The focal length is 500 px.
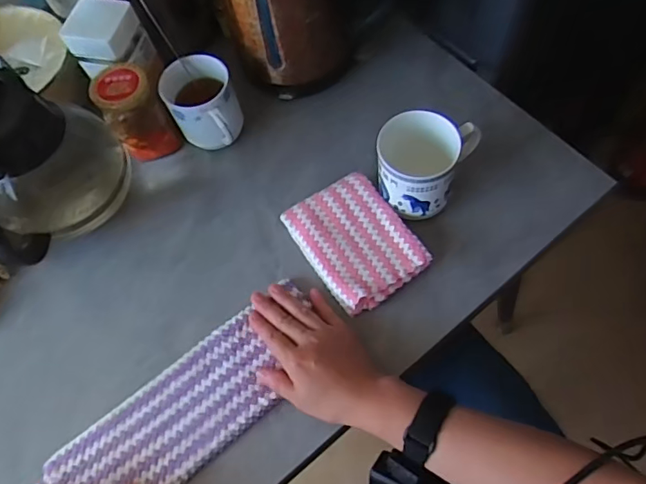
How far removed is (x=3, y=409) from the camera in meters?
0.540

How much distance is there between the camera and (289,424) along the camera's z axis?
1.654 feet

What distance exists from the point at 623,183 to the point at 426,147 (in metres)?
0.798

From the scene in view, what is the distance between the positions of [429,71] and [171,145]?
341 mm

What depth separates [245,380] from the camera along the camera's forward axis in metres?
0.509

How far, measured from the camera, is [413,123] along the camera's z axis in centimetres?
50.2

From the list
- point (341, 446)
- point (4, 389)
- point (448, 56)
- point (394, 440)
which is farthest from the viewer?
point (341, 446)

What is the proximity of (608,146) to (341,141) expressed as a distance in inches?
28.93

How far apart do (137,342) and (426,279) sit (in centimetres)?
32.1

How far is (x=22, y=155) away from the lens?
505mm

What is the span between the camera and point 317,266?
0.542 meters

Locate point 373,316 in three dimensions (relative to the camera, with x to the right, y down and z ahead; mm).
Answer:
(54, 79, 529)

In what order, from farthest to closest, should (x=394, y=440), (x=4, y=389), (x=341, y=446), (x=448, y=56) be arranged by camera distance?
(x=341, y=446) > (x=448, y=56) > (x=4, y=389) > (x=394, y=440)

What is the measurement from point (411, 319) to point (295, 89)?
33.6 cm

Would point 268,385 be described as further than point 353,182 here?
No

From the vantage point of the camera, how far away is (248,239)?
590 millimetres

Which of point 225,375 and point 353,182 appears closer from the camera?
point 225,375

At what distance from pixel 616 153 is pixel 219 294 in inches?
36.07

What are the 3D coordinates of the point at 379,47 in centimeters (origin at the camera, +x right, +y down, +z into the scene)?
(7.5, -25.9, 66.6)

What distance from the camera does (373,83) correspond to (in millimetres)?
651

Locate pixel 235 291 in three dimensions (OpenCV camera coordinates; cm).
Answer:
(-9.7, 5.5, 56.8)

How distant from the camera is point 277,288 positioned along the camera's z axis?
1.776 ft
